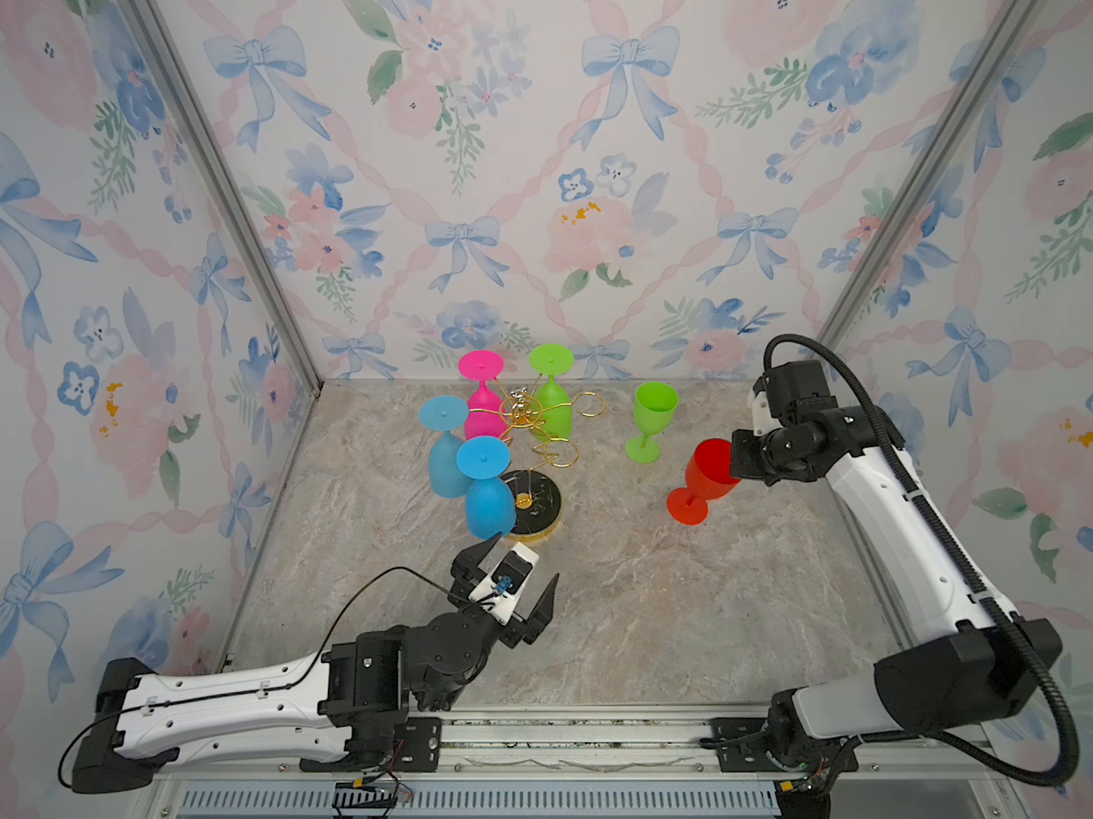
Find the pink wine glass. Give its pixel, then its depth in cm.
(487, 415), 77.2 cm
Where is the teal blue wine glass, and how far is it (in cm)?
(445, 414), 77.3 cm
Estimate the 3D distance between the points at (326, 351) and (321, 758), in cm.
84.9
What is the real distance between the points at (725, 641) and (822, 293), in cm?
74.5
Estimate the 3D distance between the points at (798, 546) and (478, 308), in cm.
80.5
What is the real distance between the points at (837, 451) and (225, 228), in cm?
102.7
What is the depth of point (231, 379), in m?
0.94
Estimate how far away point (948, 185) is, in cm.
84.3
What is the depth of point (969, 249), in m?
0.81
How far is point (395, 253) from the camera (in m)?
1.02
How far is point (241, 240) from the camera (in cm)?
94.0
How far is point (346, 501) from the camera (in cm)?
102.8
